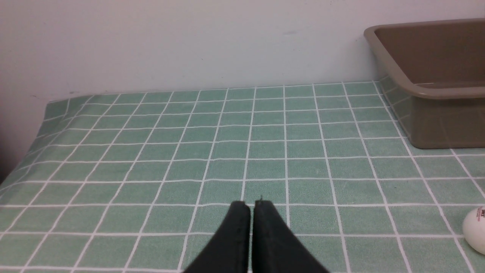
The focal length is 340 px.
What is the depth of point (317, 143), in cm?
43.2
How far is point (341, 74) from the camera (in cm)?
56.1
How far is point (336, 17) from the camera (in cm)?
50.7
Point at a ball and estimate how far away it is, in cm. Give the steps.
Location: (474, 222)
Opposite edges: (473, 209), (473, 248)
Apparent span = 248 - 209 = 39 px
Real span ≈ 3.1 cm
Depth = focal length * real span / apparent span = 340 * 3.1 / 39 = 27.0 cm
